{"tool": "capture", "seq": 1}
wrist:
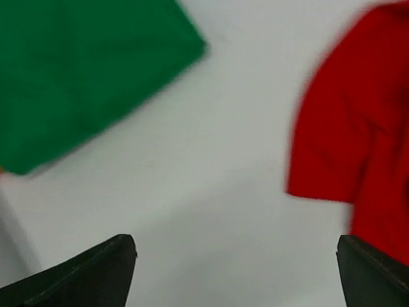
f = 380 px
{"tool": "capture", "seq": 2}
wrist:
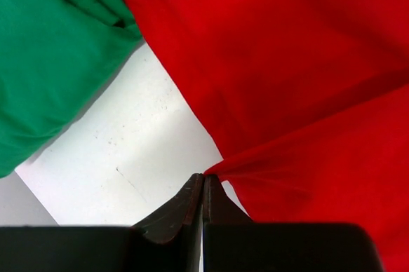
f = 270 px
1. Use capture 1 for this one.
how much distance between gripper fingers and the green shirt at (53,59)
29.5 cm
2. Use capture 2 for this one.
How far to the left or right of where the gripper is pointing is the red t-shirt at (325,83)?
Right 5.8 cm
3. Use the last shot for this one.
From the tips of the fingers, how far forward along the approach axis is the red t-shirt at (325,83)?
2.4 cm
